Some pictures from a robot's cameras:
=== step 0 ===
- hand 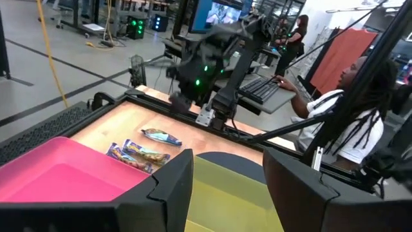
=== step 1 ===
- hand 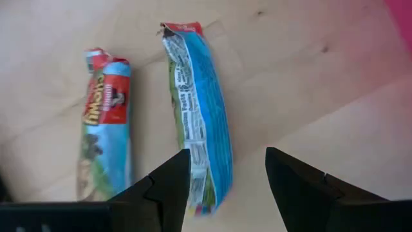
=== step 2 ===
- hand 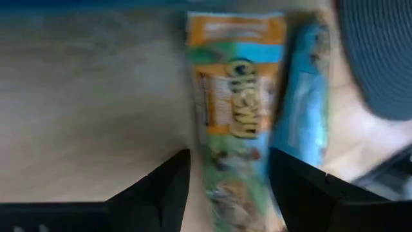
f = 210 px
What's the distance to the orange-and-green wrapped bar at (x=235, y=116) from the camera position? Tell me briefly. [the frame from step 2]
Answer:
Roughly 0.082 metres from the viewpoint.
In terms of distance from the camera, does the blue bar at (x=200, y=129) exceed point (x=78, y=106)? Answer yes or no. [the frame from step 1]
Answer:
no
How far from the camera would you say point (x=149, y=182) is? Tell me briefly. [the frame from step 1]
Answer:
0.069 metres.
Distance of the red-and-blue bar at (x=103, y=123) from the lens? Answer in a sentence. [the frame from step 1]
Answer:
I'd estimate 0.125 metres.
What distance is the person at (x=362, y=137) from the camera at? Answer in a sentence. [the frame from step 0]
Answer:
It's roughly 0.777 metres from the lens.
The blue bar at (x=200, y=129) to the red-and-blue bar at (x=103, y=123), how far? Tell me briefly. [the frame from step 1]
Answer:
approx 0.059 metres
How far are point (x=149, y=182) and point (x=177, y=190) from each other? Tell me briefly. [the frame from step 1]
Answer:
Approximately 0.013 metres.
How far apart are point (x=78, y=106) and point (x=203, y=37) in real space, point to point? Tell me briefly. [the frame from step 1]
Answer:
0.101 metres
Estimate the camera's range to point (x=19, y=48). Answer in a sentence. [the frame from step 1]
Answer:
Its depth is about 0.150 metres.
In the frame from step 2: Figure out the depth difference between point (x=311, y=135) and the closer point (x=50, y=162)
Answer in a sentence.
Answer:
That's about 0.034 metres.
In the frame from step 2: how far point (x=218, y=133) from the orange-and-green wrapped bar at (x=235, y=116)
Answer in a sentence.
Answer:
That's roughly 0.010 metres.
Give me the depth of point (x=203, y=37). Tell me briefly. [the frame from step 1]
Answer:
Around 0.137 metres.
